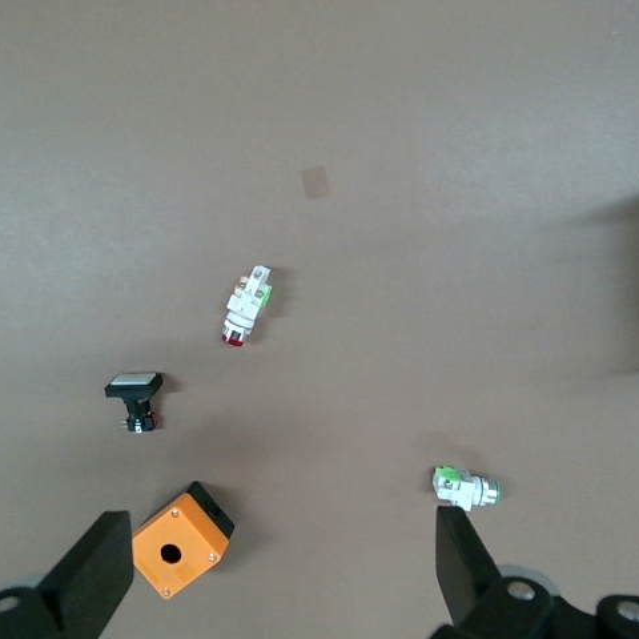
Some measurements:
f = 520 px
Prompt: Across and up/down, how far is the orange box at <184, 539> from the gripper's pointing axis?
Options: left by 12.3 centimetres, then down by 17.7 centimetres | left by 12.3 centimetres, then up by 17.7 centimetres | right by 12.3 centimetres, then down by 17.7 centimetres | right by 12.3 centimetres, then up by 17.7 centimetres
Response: left by 12.3 centimetres, then down by 17.7 centimetres

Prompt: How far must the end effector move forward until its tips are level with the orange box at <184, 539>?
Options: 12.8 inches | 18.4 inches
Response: 12.8 inches

